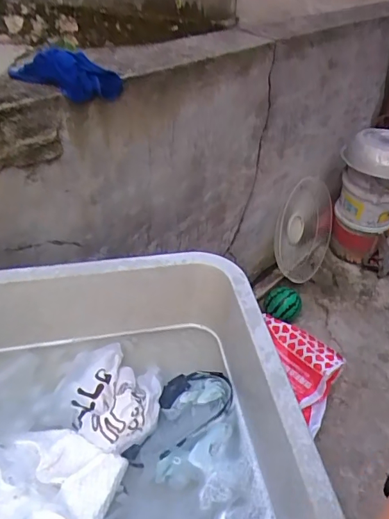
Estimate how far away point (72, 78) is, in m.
0.894
